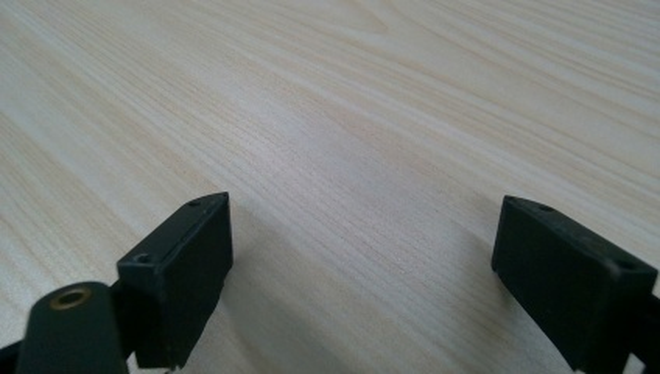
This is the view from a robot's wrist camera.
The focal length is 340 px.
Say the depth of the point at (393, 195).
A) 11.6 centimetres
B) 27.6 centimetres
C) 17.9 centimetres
A

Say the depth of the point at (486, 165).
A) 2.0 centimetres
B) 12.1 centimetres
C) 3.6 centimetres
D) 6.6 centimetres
B

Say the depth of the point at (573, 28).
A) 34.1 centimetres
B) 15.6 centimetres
B

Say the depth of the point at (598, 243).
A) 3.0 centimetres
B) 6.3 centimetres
B

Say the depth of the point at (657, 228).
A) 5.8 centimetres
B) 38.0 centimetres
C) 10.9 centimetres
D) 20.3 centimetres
C

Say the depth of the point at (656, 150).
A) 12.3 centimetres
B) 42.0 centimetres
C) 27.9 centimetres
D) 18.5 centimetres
A

